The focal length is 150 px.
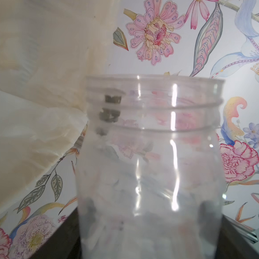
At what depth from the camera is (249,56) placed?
333 mm

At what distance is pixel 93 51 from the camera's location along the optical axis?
0.168m

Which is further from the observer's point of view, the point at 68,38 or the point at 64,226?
the point at 68,38

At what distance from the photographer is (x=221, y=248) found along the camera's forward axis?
67 millimetres

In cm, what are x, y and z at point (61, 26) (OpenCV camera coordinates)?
(-7.2, -10.4, 16.4)

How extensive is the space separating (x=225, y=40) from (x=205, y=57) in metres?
0.055

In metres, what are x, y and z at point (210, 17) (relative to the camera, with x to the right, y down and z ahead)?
(0.195, -0.252, 0.328)

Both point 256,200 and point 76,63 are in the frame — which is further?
point 256,200

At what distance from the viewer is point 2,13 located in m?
0.176

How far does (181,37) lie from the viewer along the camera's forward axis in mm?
370

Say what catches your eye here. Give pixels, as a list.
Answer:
- jar (151, 156)

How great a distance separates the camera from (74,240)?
0.077 meters

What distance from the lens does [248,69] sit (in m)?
0.346

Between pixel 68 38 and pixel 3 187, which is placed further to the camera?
pixel 68 38

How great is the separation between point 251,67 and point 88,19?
0.402 metres

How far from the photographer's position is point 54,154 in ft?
0.557

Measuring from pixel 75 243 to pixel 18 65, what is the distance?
195mm

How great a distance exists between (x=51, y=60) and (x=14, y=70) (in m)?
0.047
